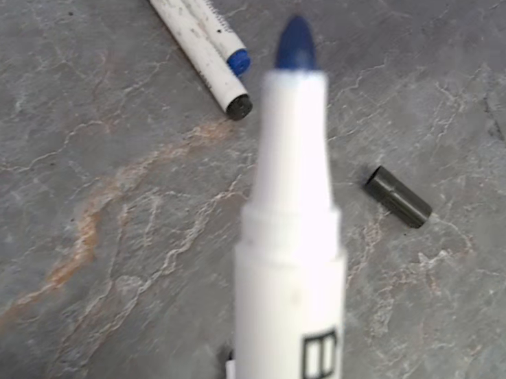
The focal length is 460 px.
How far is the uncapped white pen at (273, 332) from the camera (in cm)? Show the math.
True span ≈ 1.3 cm
Edge pixels: (234, 331), (342, 336)
Apparent span = √((342 − 234)² + (336 − 331)²) = 108 px
Distance = focal length × true span ÷ apparent span = 460 × 1.3 ÷ 108 = 5.5 cm
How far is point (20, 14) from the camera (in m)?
0.219
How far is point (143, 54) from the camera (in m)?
0.231
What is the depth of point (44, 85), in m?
0.210
